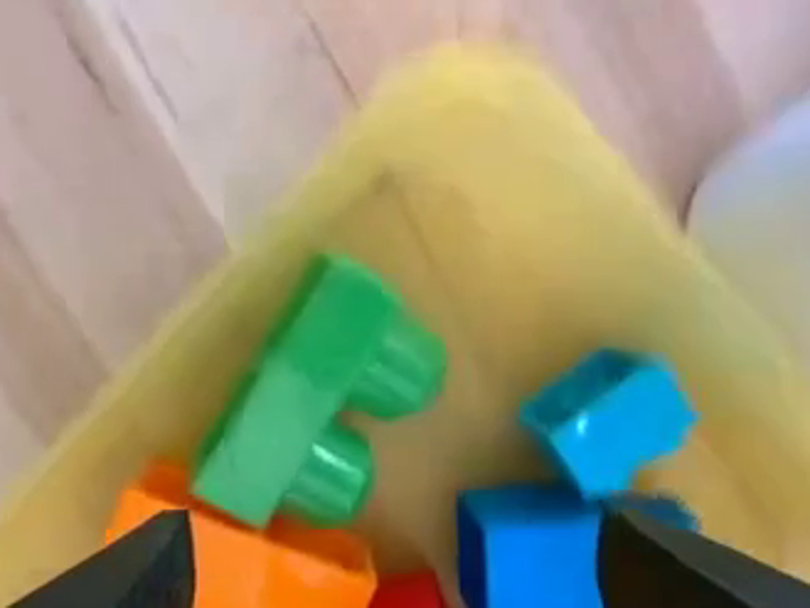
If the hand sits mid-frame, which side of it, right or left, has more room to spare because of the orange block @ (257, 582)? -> right
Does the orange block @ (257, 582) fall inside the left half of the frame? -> yes
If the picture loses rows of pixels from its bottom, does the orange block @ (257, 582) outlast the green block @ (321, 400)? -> no
